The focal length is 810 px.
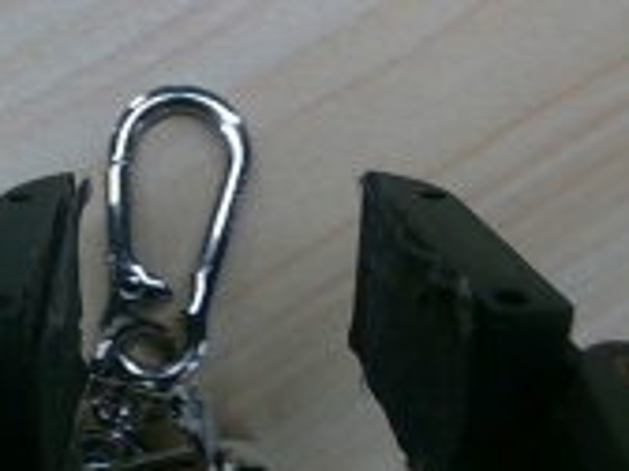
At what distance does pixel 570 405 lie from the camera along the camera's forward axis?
0.237 ft

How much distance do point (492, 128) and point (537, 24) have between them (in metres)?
0.019

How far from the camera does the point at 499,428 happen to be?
78 millimetres

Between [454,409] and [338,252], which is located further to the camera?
[338,252]

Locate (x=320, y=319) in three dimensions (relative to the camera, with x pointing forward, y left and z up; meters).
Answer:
(0.131, 0.000, -0.013)

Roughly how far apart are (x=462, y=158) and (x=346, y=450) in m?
0.049

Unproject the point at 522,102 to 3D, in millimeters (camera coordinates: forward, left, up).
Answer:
(137, -32, 22)

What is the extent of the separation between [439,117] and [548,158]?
0.72 inches

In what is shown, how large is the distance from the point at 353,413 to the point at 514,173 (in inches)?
1.80

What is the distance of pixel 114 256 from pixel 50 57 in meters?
0.034

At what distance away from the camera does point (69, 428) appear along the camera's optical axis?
0.083 meters

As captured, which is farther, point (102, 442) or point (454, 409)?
point (102, 442)

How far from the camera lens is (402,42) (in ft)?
0.440

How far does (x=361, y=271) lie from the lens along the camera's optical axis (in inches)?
4.00

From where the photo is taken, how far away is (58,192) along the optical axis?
0.300ft

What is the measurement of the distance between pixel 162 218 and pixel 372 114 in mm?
38

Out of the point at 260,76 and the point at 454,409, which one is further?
the point at 260,76

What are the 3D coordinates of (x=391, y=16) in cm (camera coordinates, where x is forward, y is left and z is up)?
(13.4, -1.2, 3.6)

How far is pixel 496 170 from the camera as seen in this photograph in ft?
0.447

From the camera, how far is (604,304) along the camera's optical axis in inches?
5.45

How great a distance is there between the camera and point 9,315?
6.8 centimetres
